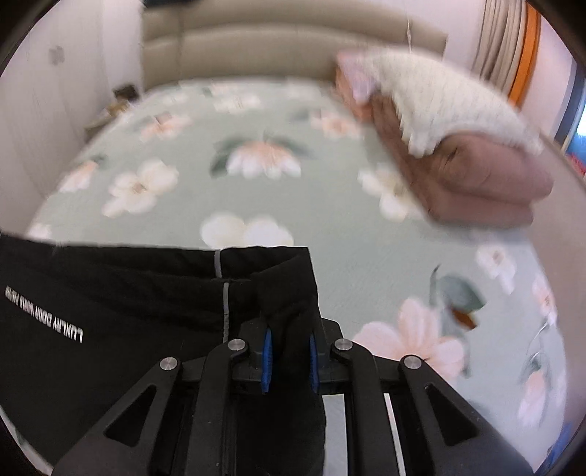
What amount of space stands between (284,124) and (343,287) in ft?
1.835

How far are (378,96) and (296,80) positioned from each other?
585 millimetres

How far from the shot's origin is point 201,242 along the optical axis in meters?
0.352

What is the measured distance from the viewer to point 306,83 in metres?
1.028

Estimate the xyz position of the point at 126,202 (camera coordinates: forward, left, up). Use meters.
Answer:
(0.392, 0.362, 0.091)

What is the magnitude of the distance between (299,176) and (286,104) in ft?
1.659

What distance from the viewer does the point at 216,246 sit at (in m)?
0.351

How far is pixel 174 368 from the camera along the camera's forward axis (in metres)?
0.061

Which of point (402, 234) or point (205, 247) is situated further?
point (402, 234)

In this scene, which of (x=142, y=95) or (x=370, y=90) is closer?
(x=370, y=90)

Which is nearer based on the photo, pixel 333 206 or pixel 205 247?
pixel 205 247

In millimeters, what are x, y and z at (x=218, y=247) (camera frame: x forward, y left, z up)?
(350, 118, -5)

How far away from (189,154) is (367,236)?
0.474 metres

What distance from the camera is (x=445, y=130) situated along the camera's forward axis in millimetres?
376

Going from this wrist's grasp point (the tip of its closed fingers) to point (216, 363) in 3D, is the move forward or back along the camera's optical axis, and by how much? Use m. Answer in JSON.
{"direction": "back", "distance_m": 0.064}

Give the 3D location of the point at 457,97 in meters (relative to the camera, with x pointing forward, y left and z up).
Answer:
(0.353, -0.410, 0.362)

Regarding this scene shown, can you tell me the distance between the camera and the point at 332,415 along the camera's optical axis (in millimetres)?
216

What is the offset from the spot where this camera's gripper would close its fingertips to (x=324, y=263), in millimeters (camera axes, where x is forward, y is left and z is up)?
(223, -49, 6)

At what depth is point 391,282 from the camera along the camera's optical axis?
341 millimetres

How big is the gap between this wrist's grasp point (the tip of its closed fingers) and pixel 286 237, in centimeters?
25.1

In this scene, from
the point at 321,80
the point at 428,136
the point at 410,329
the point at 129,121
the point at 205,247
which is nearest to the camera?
the point at 410,329

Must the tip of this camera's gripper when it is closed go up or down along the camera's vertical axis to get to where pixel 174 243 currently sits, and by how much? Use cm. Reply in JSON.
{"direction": "up", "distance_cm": 3.7}

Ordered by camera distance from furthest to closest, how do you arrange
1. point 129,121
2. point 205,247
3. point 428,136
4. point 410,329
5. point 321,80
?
point 321,80
point 129,121
point 428,136
point 205,247
point 410,329

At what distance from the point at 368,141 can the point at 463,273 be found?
496 millimetres

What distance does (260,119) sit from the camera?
2.172ft

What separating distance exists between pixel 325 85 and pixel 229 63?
553 mm

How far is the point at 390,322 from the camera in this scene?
29.9 cm
